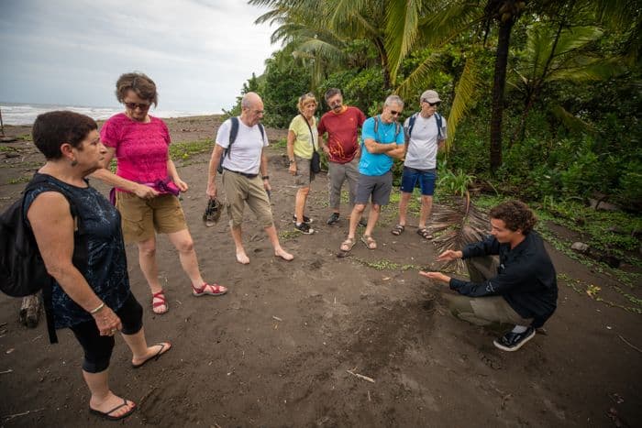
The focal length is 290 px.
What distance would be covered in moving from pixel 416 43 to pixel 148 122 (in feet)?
22.5

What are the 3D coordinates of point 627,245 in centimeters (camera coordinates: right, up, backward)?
(450, -46, -421)

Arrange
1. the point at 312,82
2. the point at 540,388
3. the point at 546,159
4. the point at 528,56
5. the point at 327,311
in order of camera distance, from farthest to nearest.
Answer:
the point at 312,82, the point at 528,56, the point at 546,159, the point at 327,311, the point at 540,388

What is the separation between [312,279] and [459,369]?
177cm

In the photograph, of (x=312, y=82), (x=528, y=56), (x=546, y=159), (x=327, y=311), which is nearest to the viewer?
(x=327, y=311)

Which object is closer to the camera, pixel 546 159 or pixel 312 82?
pixel 546 159

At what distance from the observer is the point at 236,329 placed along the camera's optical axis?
109 inches

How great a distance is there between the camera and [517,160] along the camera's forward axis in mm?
6723

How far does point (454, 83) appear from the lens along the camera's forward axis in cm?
782

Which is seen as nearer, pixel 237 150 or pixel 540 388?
pixel 540 388

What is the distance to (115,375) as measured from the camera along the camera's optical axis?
2275 millimetres

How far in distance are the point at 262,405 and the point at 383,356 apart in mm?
1048

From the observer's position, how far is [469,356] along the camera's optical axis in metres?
2.46

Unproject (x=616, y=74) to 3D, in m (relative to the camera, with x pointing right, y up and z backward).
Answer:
(7.91, 3.73, -7.66)

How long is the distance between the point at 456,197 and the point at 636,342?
3.47 meters

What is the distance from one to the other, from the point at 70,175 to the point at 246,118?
1.90m

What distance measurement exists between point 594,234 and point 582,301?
2115 millimetres

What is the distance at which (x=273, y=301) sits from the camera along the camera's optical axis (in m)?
3.15

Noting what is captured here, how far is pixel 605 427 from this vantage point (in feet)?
6.38

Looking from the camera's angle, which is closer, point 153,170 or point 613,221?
point 153,170

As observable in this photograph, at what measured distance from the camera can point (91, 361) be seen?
1747 millimetres

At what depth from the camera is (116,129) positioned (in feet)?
7.47

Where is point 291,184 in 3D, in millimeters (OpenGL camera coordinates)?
(-761, 750, -7320)
